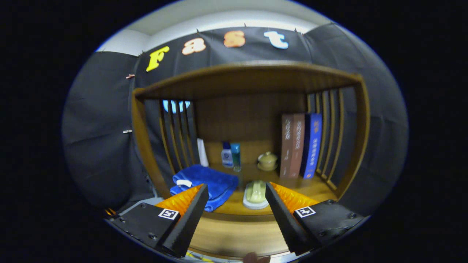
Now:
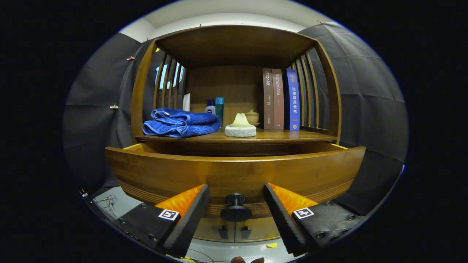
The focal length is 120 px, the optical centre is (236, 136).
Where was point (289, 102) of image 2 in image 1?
[308, 155]
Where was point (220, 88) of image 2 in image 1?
[234, 124]
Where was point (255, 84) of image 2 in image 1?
[272, 118]
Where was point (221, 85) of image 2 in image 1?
[235, 121]
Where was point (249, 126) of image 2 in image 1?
[263, 201]
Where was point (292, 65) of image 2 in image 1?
[317, 95]
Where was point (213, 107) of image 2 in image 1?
[230, 152]
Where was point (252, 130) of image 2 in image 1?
[265, 205]
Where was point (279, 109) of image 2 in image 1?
[296, 161]
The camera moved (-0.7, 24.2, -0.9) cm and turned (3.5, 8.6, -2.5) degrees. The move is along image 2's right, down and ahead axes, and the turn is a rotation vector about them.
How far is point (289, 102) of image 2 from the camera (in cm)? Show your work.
Match in image 1: (308, 155)
Lens distortion: too large to triangulate
Depth by eye ≈ 37.8 cm
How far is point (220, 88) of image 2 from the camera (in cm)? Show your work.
Match in image 1: (234, 124)
Lens distortion: too large to triangulate
Depth by eye ≈ 53.7 cm
